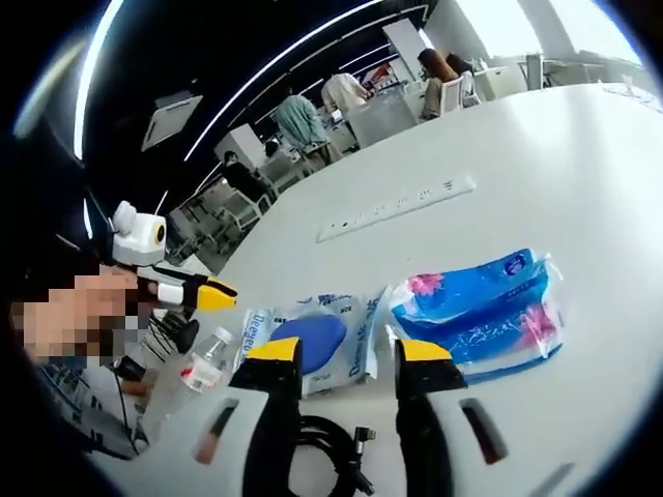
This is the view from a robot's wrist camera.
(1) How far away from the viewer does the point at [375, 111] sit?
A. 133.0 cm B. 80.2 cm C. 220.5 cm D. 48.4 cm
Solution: A
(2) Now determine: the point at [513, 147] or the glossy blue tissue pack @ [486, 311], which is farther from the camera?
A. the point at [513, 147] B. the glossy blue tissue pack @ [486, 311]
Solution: A
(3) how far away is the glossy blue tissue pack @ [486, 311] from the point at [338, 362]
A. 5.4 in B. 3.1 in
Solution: A
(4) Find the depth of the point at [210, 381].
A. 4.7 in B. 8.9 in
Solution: B
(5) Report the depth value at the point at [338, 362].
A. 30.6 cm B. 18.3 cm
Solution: B
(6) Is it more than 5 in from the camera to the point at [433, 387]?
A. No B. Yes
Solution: A
